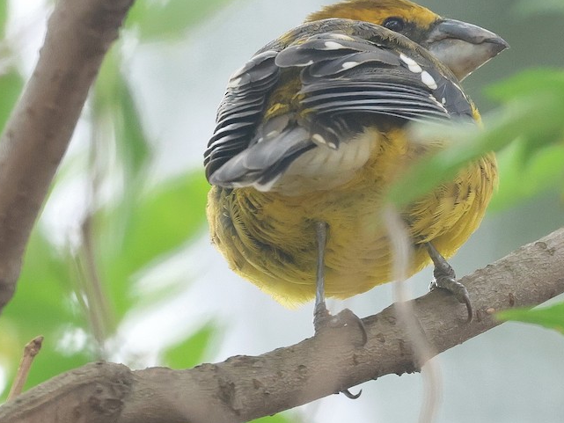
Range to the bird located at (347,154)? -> It's about 38.7 centimetres away.
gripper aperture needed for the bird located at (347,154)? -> My estimate is 7.4 centimetres.
